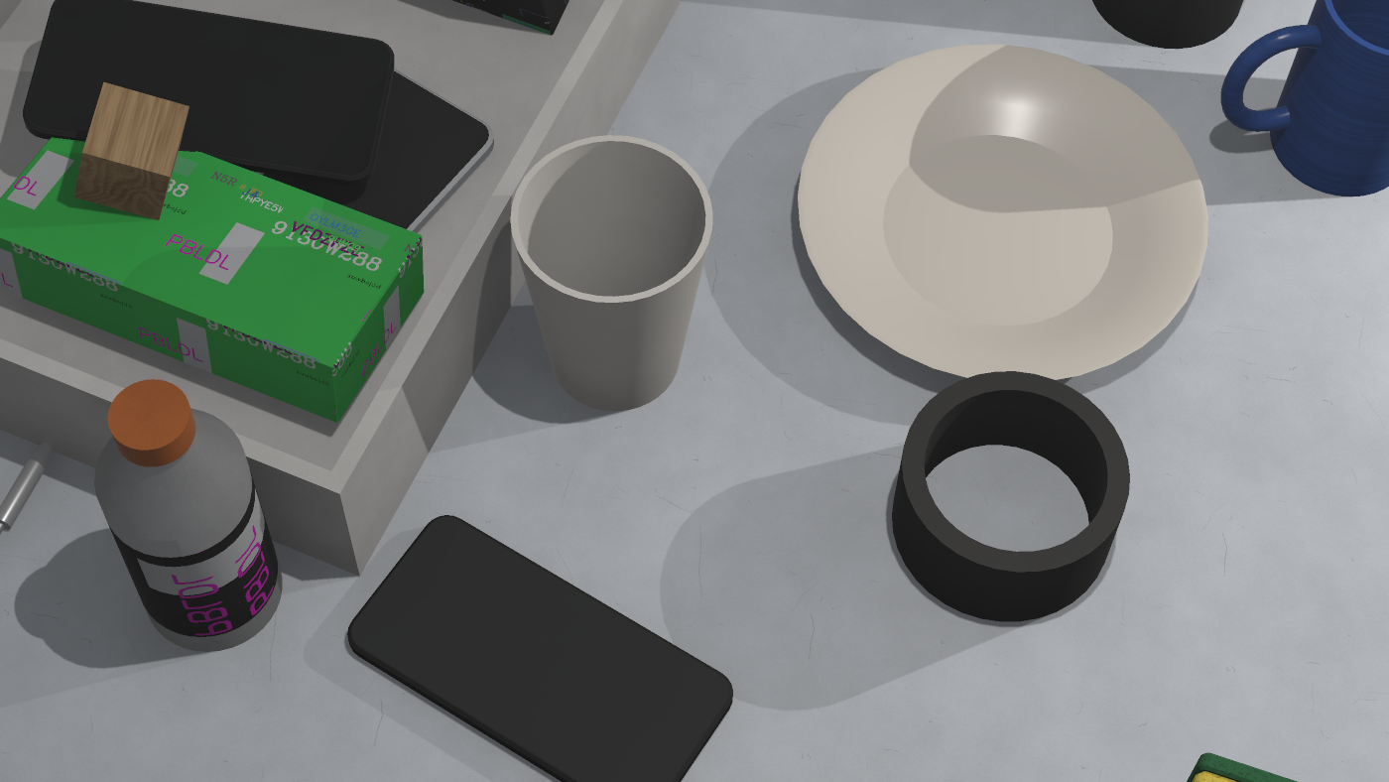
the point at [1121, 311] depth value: 1062 mm.
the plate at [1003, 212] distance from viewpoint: 1098 mm.
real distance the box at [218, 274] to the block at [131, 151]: 63 mm.
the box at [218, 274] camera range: 1016 mm.
